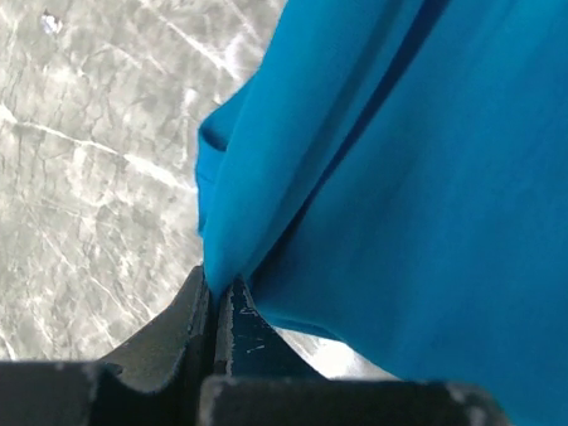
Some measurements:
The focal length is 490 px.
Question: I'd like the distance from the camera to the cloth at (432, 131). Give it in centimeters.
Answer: 16.4 cm

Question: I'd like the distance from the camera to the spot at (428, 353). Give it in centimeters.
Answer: 17.2 cm

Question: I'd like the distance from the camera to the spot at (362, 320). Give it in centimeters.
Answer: 17.6 cm

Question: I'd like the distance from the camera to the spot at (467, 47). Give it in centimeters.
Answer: 15.7 cm

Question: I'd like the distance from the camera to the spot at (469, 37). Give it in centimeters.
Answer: 15.6 cm

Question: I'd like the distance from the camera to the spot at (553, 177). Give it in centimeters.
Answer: 15.8 cm

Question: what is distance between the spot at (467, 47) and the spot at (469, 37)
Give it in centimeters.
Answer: 0.3 cm

